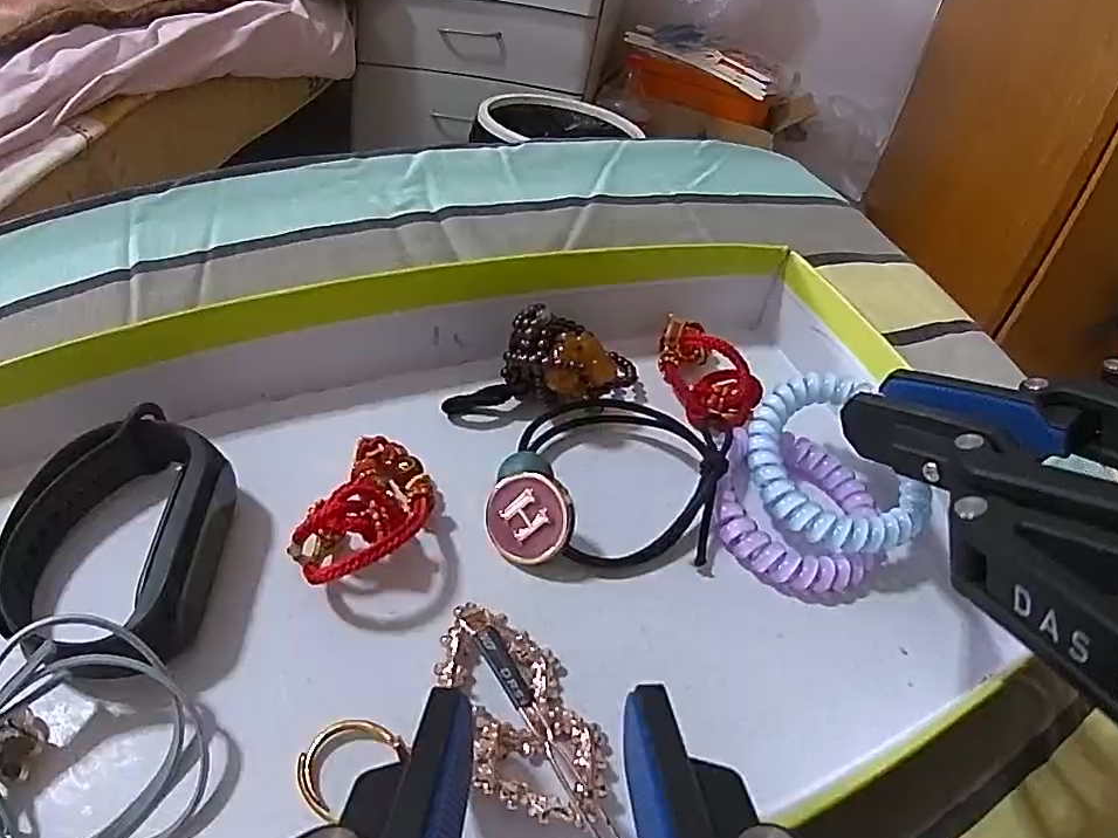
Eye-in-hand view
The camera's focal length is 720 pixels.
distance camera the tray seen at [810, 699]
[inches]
About 6.1 inches.
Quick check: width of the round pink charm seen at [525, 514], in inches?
About 0.8 inches.
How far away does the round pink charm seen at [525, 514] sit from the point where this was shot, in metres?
About 0.161 metres.
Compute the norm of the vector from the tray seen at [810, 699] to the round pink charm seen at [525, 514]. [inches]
About 3.1 inches.
